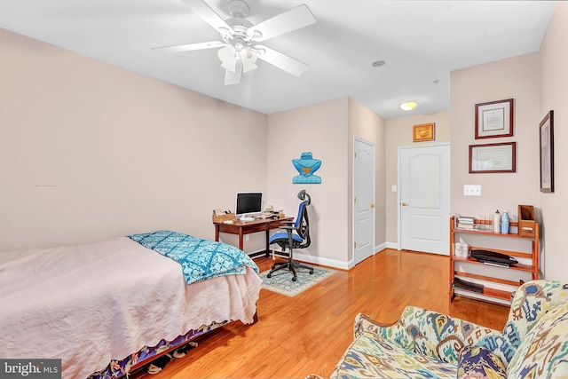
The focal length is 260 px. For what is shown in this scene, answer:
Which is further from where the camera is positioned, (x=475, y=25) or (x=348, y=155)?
(x=348, y=155)

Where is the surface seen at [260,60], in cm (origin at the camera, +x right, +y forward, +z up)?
(-25, 278, 136)

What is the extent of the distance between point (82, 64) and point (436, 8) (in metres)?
3.23

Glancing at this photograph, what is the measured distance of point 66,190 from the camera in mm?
2592

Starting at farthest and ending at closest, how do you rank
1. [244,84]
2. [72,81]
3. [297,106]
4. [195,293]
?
[297,106] → [244,84] → [72,81] → [195,293]

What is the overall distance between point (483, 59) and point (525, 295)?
253 centimetres

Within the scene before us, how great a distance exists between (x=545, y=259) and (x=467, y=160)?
1.12 metres

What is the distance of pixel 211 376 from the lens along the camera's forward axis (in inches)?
67.7

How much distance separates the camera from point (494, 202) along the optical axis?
2.72 metres

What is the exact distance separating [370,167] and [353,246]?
1458 millimetres

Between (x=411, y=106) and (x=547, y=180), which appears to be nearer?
(x=547, y=180)

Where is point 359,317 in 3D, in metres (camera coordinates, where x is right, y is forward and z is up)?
(0.44, 1.54, -0.75)

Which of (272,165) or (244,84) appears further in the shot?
(272,165)

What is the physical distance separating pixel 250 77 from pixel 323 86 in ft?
3.15

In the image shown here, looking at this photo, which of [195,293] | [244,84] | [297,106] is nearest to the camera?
[195,293]

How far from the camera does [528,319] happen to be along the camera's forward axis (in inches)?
42.9

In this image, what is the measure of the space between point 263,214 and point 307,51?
2611 mm

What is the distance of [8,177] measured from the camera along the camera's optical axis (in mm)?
2287

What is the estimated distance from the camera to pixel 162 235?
9.33ft

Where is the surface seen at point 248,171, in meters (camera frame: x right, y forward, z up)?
(-0.59, 4.46, 0.30)

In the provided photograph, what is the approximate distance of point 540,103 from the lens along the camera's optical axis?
7.95 feet

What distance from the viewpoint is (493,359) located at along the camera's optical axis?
1016mm

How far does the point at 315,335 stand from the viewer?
220 cm
